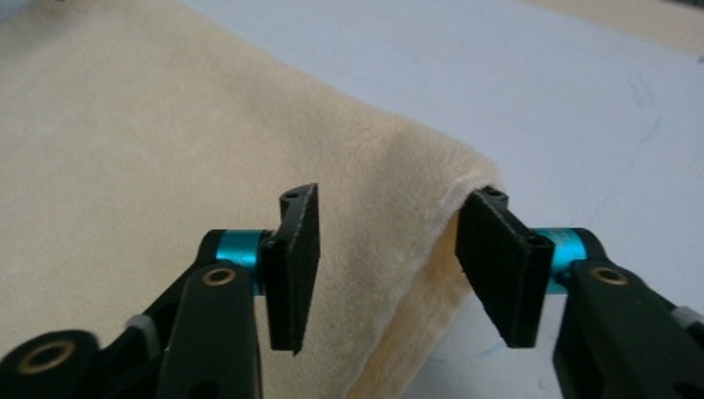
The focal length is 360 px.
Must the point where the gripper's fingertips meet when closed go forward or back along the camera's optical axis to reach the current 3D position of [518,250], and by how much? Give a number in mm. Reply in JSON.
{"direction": "back", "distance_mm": 40}

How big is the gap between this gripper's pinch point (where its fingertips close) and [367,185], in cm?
2.3

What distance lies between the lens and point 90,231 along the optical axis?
0.162 metres

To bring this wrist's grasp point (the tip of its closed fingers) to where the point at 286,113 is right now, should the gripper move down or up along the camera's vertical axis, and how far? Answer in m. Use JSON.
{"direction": "up", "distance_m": 0.049}

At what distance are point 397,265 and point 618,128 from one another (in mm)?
127

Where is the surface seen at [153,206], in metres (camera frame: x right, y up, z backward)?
(-0.091, -0.004, -0.166)

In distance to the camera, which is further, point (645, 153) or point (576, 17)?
point (576, 17)

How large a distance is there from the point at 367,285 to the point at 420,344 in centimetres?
2.2

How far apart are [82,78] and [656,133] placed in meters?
0.318

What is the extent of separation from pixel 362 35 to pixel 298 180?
11.2cm

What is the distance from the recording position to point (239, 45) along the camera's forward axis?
21.8cm

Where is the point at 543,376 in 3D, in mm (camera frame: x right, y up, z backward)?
(59, -54, -110)

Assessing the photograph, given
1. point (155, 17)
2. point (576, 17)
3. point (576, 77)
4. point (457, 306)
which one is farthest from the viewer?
point (155, 17)

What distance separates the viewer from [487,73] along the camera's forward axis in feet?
0.613

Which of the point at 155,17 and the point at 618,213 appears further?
the point at 155,17

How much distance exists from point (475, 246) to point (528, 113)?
0.106 m

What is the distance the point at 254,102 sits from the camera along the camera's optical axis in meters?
0.191

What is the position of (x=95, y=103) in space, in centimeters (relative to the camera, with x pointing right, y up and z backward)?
(-15.3, 5.7, -21.4)

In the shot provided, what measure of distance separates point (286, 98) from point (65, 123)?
13.5 cm

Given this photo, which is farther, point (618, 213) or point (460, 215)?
point (618, 213)

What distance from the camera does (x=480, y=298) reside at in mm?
90

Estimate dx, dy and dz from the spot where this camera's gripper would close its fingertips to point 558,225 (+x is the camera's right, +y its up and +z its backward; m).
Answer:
(0.070, -0.003, -0.024)

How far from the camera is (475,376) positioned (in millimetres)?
112

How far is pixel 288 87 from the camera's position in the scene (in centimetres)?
18.6

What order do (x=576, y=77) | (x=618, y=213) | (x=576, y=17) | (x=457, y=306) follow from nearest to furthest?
(x=457, y=306)
(x=618, y=213)
(x=576, y=77)
(x=576, y=17)

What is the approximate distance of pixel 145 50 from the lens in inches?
9.44

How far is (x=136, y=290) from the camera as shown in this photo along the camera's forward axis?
14.4 centimetres
